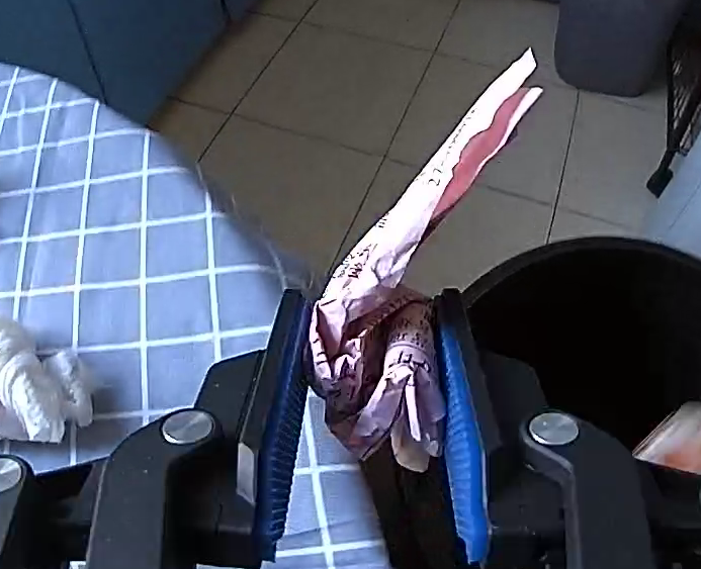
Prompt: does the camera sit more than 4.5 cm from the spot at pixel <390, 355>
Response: Yes.

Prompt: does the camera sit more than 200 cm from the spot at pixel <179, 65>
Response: No.

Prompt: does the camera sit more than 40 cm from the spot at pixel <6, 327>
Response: No.

